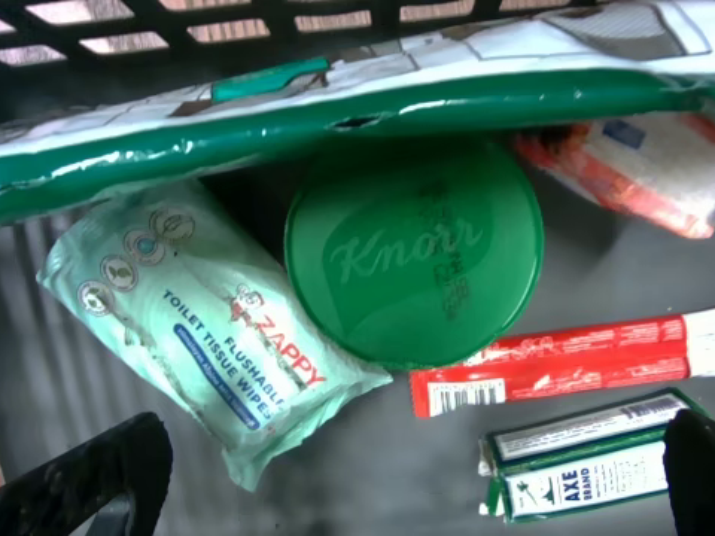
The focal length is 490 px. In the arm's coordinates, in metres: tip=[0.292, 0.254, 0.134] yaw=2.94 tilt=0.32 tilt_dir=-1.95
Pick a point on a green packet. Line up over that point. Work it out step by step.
Green packet: pixel (572, 463)
Going straight down, the gripper lands at: (408, 373)
Gap right in the image ≈ 0.070 m
Gap up in the image ≈ -0.060 m
Image right, in the arm's axes = (cos(yaw), sin(yaw)) = (cos(2.94), sin(2.94)) = (-0.980, 0.200)
Image up, in the arm's axes = (-sin(yaw), cos(yaw)) = (-0.200, -0.980)
Move = gap right × image right + gap up × image up = 0.070 × (-0.980, 0.200) + (-0.060) × (-0.200, -0.980) = (-0.057, 0.073) m
Target = tip + move = (0.292, 0.254) + (-0.057, 0.073) = (0.235, 0.327) m
Length of the move = √((-0.057)² + 0.073²) = 0.093 m
Lined up before moving (within 0.02 m)? 0.093 ≥ 0.02, so no
